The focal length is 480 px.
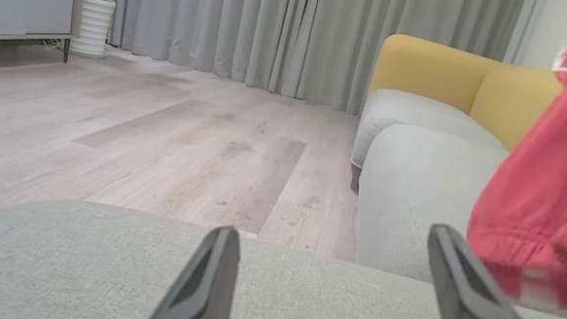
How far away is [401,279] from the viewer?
46.2 centimetres

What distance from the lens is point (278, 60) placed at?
374.0 centimetres

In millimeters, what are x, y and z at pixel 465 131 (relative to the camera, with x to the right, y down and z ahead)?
(703, -108, 1793)

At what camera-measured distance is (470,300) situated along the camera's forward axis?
0.078 m

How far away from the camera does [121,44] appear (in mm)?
3874

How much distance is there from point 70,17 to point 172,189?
175.2cm

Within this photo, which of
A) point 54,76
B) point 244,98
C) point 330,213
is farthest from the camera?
point 244,98

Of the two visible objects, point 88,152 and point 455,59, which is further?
point 455,59

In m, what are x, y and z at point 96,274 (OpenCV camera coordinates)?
(-0.134, 0.084, 0.349)

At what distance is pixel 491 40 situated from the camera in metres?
3.484

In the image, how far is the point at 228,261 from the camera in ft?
0.321

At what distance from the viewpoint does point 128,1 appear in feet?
12.421

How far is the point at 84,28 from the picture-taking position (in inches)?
121.41

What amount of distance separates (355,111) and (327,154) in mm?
1465

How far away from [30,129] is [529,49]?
2.838 m

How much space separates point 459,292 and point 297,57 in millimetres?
3729

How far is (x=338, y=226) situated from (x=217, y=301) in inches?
56.75

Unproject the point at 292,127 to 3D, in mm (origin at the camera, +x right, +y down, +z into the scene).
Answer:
(55, -174, 2712)

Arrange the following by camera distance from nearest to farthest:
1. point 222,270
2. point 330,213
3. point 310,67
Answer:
point 222,270 < point 330,213 < point 310,67

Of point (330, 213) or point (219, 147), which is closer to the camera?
point (330, 213)

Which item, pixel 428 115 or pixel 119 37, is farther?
pixel 119 37

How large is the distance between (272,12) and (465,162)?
9.355 ft

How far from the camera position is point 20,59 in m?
2.692
